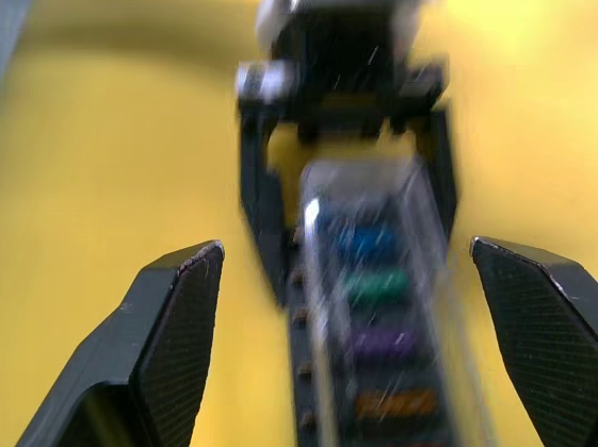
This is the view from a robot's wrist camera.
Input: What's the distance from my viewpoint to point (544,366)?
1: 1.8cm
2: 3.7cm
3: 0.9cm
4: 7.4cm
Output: 4
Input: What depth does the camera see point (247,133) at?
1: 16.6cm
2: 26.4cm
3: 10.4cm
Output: 1
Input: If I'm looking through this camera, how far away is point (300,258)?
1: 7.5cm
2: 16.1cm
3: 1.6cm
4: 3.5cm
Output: 2
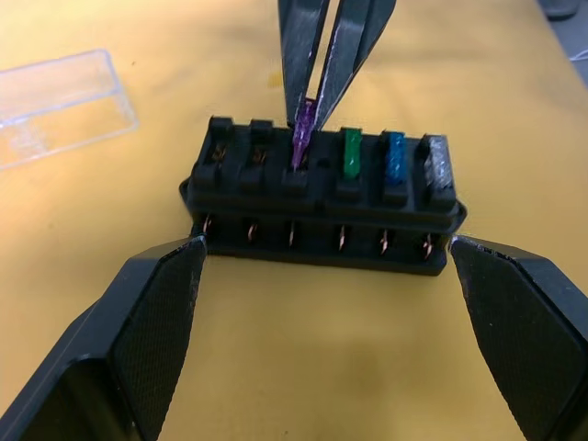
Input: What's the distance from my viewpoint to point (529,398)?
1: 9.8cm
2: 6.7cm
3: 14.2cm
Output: 2
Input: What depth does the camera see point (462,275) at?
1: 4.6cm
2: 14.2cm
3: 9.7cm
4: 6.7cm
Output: 3
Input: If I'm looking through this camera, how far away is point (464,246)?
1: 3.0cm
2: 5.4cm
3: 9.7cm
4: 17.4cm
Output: 3
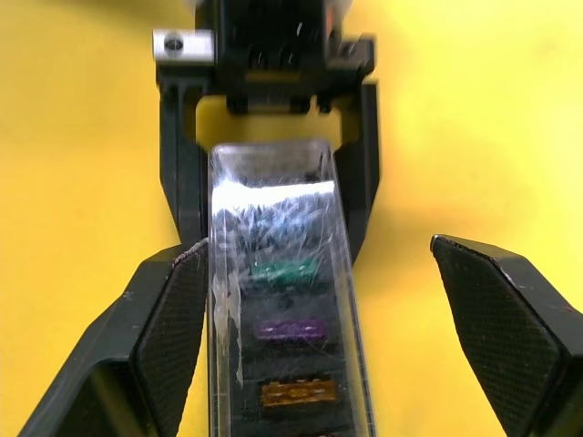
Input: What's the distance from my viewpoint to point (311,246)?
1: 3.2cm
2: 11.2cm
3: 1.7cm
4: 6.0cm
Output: 2
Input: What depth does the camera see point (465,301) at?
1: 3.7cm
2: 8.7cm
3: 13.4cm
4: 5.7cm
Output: 2
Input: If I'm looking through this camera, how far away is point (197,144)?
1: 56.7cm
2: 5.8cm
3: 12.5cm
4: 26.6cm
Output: 3
